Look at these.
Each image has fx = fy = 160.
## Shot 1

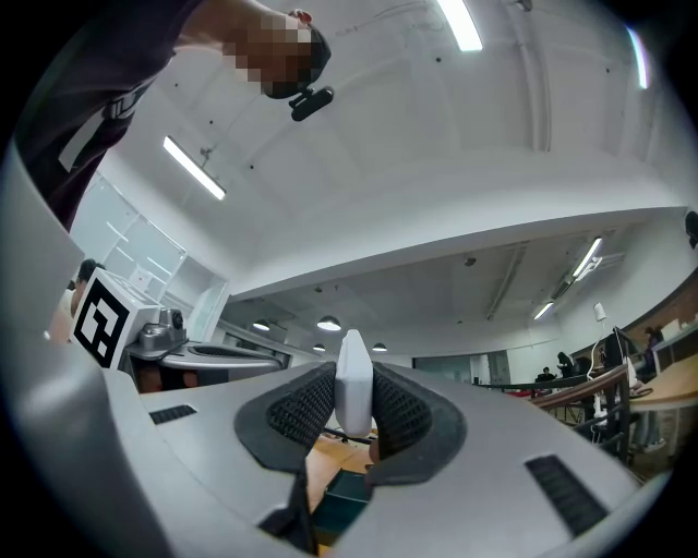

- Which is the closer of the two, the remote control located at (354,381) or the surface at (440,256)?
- the remote control located at (354,381)
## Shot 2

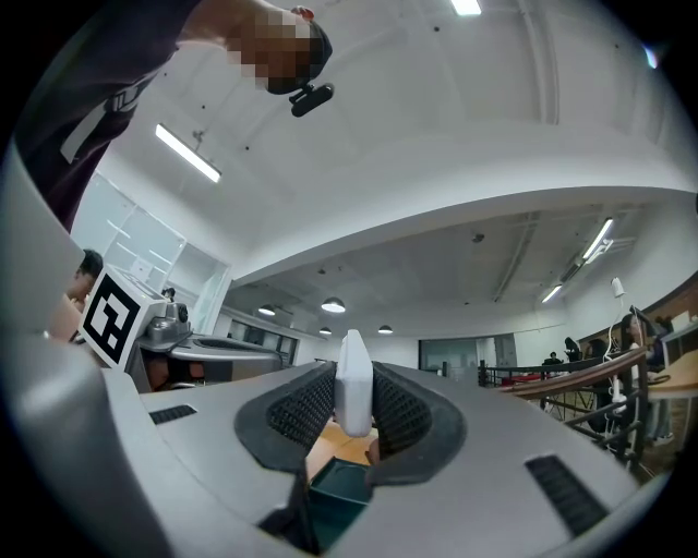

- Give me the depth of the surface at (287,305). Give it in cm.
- 715 cm
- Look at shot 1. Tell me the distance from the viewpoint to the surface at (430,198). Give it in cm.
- 188 cm
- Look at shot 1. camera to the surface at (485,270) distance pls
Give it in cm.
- 356 cm
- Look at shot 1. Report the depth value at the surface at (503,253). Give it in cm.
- 298 cm
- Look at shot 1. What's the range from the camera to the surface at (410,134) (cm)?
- 211 cm
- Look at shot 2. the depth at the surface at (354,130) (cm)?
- 225 cm
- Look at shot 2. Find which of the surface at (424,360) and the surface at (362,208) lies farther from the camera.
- the surface at (424,360)
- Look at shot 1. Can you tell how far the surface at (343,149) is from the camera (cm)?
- 250 cm
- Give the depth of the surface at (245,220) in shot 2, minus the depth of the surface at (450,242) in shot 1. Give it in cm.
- 238 cm
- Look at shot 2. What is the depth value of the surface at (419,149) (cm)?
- 196 cm
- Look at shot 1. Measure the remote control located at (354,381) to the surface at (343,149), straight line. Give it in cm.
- 336 cm
